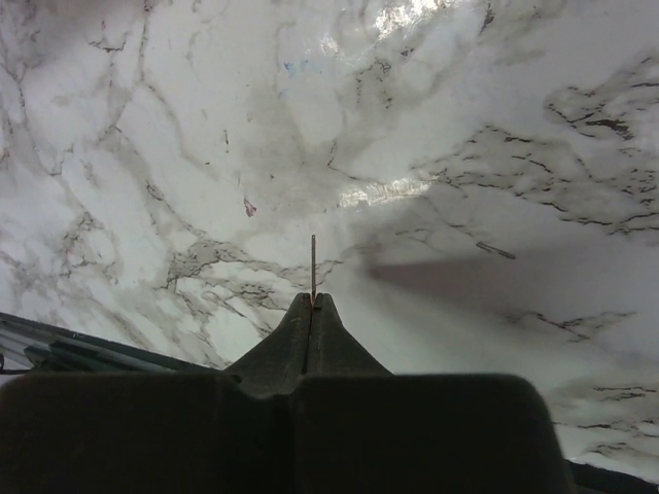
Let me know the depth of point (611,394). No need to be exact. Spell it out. One hundred twenty-six millimetres.
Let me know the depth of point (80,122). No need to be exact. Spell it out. Two hundred twenty-two millimetres.
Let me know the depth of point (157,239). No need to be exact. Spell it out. Two hundred thirty-four millimetres.
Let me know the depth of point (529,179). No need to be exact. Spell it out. One hundred eleven millimetres.
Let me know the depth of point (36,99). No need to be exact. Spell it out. Two hundred thirty-seven millimetres.
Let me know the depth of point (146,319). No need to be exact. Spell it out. Two hundred ninety-four millimetres.
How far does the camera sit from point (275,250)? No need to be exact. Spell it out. One hundred eighty-two millimetres.
